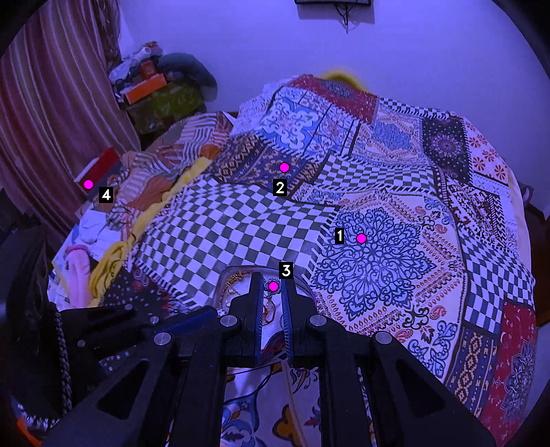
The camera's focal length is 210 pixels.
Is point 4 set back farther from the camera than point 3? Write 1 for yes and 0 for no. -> 1
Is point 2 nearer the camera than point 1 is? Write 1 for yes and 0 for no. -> 0
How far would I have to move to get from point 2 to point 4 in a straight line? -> 102.7 cm.
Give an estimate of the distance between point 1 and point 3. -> 10.7 cm.
